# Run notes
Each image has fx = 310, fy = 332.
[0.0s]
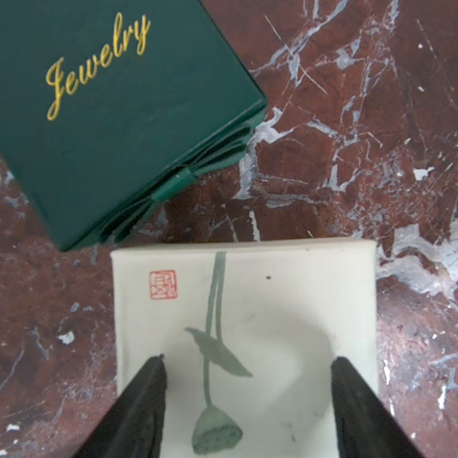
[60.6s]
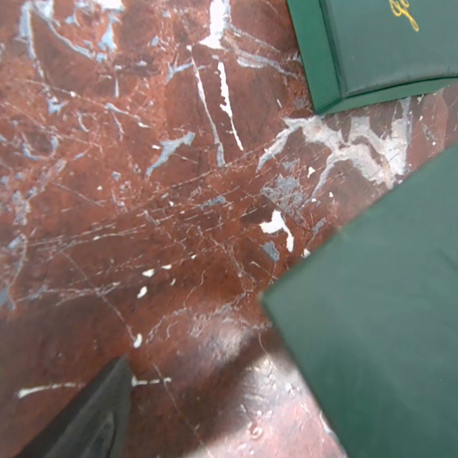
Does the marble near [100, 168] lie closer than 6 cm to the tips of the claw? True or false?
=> False
